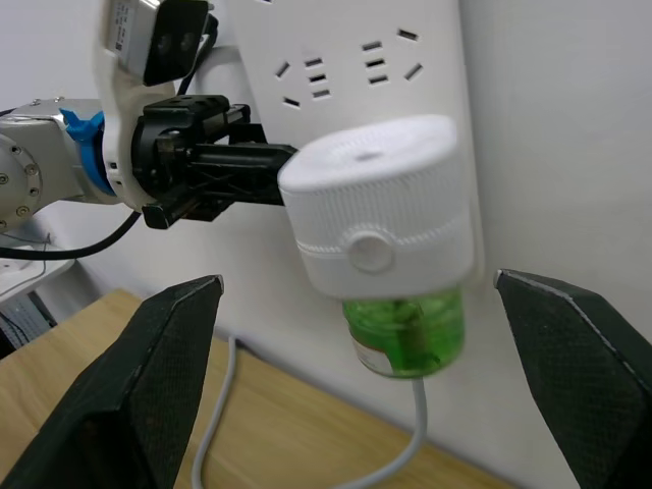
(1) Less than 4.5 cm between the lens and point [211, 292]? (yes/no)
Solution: No
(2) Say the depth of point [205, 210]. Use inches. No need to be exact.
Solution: 8 in
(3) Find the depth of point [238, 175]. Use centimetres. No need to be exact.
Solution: 19 cm
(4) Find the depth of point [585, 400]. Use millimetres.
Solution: 69 mm
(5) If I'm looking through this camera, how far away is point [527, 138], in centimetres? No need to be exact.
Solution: 18 cm
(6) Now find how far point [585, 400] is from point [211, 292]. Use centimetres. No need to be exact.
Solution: 8 cm
